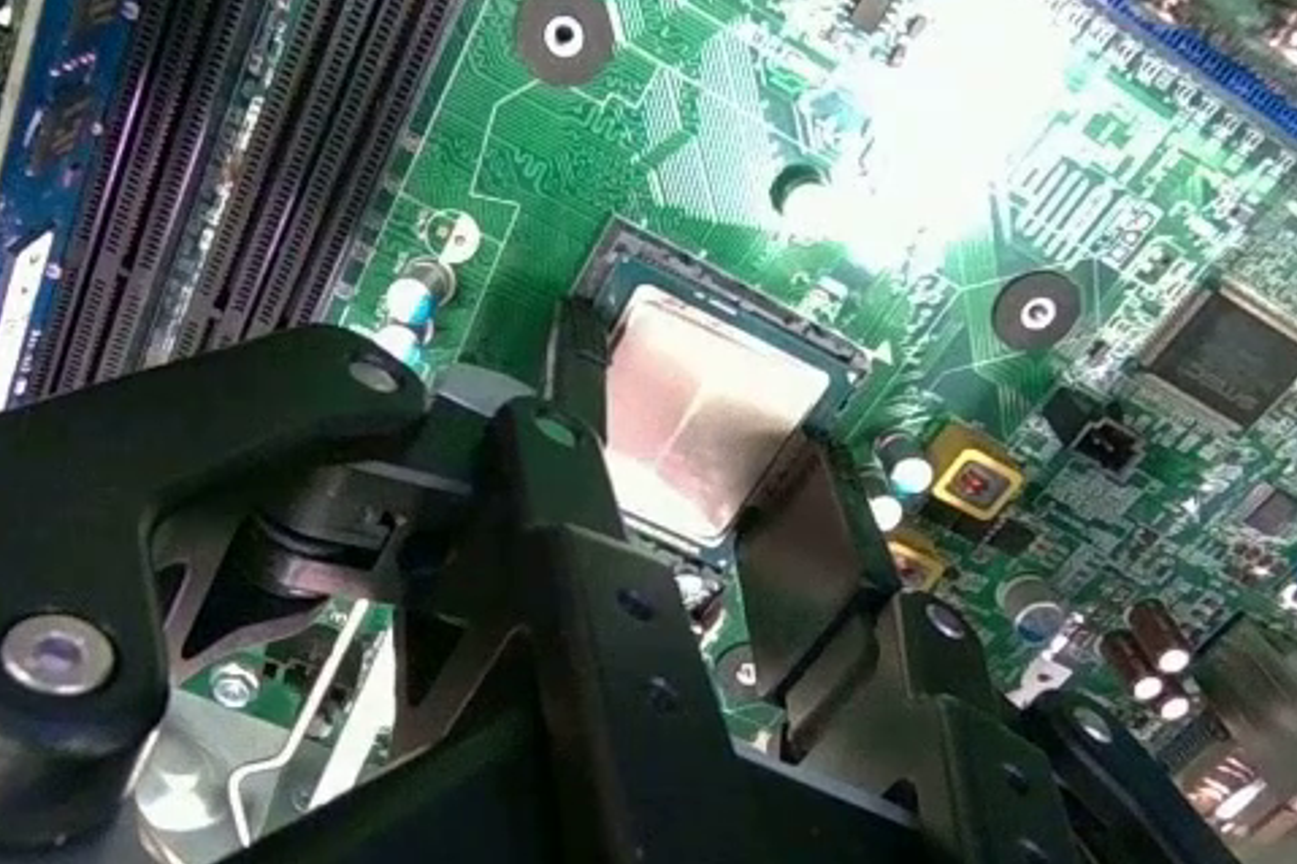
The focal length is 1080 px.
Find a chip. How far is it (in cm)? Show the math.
Position in the image: (1230, 358)
Endpoints: (1194, 406), (1263, 309)
Size in the image = √((1263 − 1194)² + (406 − 309)²) = 119 px
True size ≈ 1.6 cm
Depth = focal length × true size / size in the image = 1080 × 1.6 / 119 = 14.5 cm
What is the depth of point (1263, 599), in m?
0.177
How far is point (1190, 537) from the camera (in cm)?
17.1
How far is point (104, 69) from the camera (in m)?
0.120
